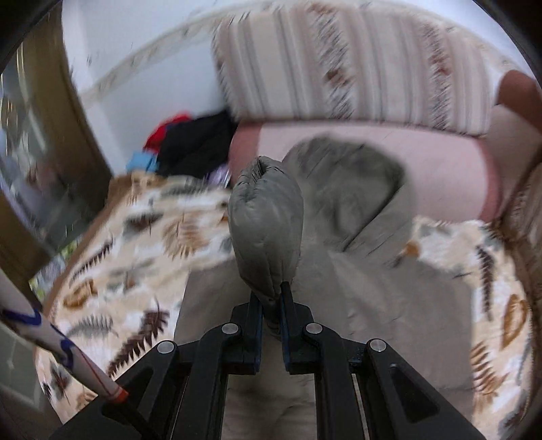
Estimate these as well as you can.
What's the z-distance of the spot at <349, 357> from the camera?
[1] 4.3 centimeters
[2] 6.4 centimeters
2
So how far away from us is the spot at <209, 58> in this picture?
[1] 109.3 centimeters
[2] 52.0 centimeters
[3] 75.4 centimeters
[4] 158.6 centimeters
2
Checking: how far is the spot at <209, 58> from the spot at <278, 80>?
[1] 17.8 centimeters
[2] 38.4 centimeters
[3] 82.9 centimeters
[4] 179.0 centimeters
2
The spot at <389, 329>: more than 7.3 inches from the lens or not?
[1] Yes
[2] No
1
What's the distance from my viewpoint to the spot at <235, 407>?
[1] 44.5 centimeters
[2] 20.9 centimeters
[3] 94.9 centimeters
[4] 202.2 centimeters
2
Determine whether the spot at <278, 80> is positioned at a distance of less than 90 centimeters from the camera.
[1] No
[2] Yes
2
